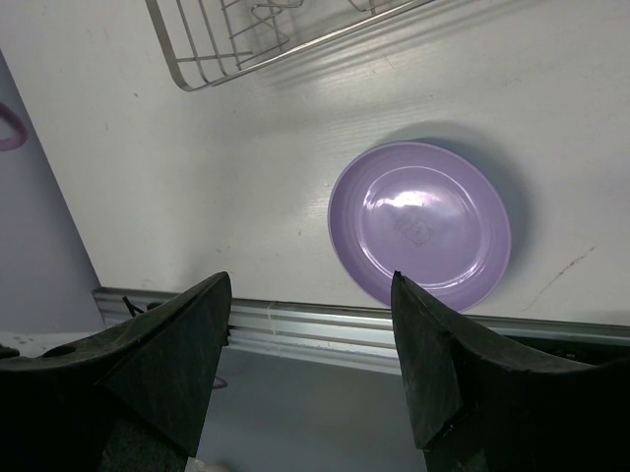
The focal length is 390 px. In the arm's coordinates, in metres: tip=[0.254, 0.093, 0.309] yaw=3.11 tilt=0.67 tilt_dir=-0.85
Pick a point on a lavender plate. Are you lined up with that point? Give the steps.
Lavender plate: at (416, 211)
Going straight down, the gripper lands at: (457, 152)
Offset right in the image ~ -0.039 m
Offset up in the image ~ -0.073 m
Image right, in the arm's axes = (cos(yaw), sin(yaw)) = (cos(3.11), sin(3.11)) = (-1.000, 0.032)
Image up, in the arm's axes = (-sin(yaw), cos(yaw)) = (-0.032, -1.000)
Move = offset right * image right + offset up * image up = -0.039 * (-1.000, 0.032) + (-0.073) * (-0.032, -1.000) = (0.041, 0.072) m
Goal = tip + move = (0.254, 0.093) + (0.041, 0.072) = (0.295, 0.165) m
Distance to move = sqrt(0.041**2 + 0.072**2) = 0.083 m
Lined up (within 0.02 m)? 0.083 >= 0.02, so no
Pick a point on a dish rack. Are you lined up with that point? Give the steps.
Dish rack: at (215, 41)
Going straight down, the gripper lands at: (457, 152)
Offset right in the image ~ -0.298 m
Offset up in the image ~ 0.107 m
Image right, in the arm's axes = (cos(yaw), sin(yaw)) = (cos(3.11), sin(3.11)) = (-1.000, 0.032)
Image up, in the arm's axes = (-sin(yaw), cos(yaw)) = (-0.032, -1.000)
Move = offset right * image right + offset up * image up = -0.298 * (-1.000, 0.032) + 0.107 * (-0.032, -1.000) = (0.295, -0.117) m
Goal = tip + move = (0.254, 0.093) + (0.295, -0.117) = (0.549, -0.024) m
Distance to move = sqrt(0.295**2 + (-0.117)**2) = 0.317 m
Lined up (within 0.02 m)? 0.317 >= 0.02, so no
